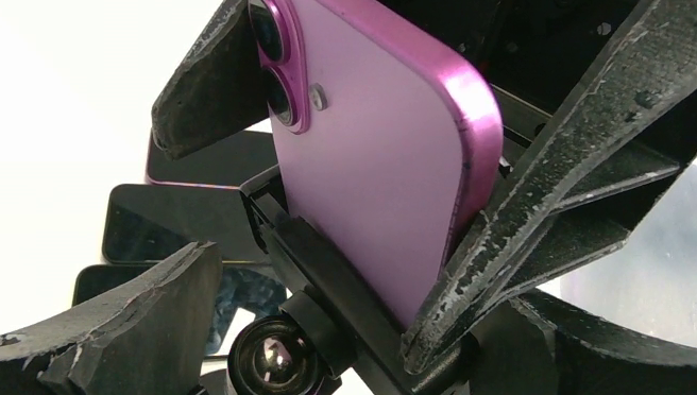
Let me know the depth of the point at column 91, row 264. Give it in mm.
Estimated at 328 mm.

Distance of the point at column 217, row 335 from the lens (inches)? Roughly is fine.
That's 13 in.

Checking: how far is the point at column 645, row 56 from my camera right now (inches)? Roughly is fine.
The camera is 3 in from the point at column 645, row 56.

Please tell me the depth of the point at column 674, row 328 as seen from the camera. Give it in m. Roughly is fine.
Close to 0.46 m.

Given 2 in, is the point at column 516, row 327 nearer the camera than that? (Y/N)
N

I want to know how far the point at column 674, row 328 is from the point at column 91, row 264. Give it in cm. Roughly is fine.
My estimate is 53 cm.

